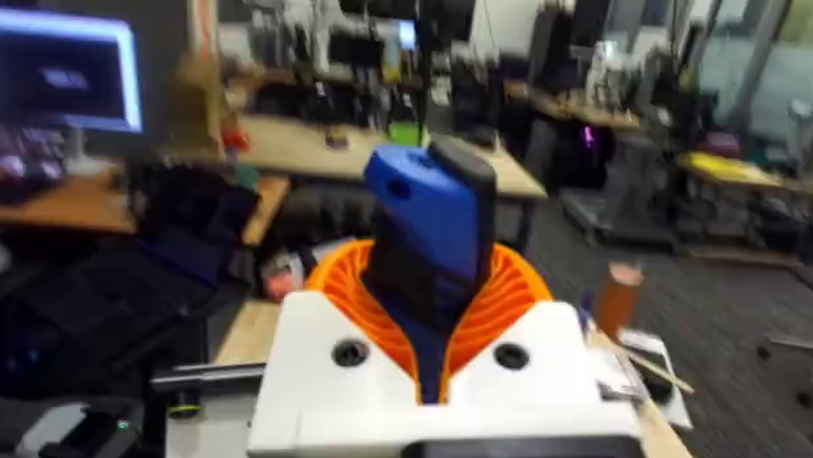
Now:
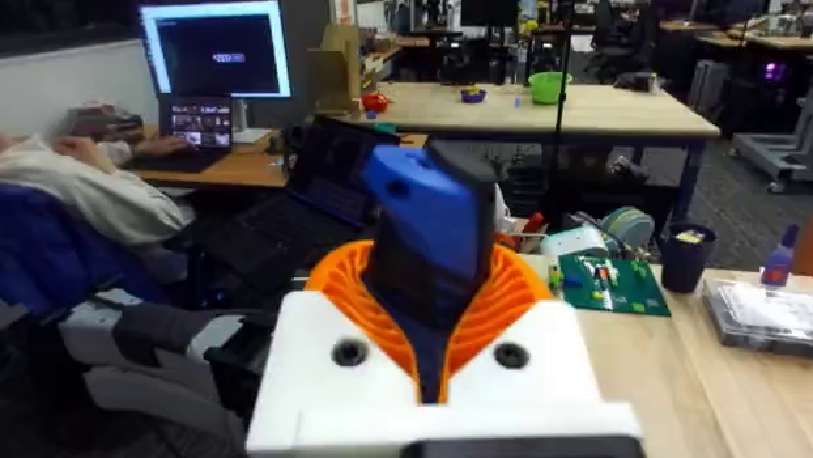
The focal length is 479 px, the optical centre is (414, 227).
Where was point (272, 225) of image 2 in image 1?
[114, 278]
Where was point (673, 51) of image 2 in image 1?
[515, 112]
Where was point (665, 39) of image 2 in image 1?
[509, 101]
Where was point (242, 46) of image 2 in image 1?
[84, 71]
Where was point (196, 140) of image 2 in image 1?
[19, 172]
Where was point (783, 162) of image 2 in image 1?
[597, 221]
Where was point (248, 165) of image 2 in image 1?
[85, 204]
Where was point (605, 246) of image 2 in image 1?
hidden
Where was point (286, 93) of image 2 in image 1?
[136, 125]
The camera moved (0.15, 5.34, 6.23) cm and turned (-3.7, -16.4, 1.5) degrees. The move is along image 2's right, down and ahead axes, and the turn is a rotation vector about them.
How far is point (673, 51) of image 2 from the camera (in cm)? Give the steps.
In image 1: (515, 112)
Lens distortion: small
Without the rotation = (515, 112) rotated by (3.7, 16.4, -1.5) degrees = (672, 59)
Disparity in y = 59 - 51 = 8 px, too small to triangulate
Depth ≈ 442.6 cm
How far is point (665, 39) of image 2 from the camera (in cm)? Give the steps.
In image 1: (509, 101)
Lens distortion: small
Without the rotation = (509, 101) rotated by (3.7, 16.4, -1.5) degrees = (664, 47)
Disparity in y = 47 - 39 = 8 px, too small to triangulate
Depth ≈ 444.8 cm
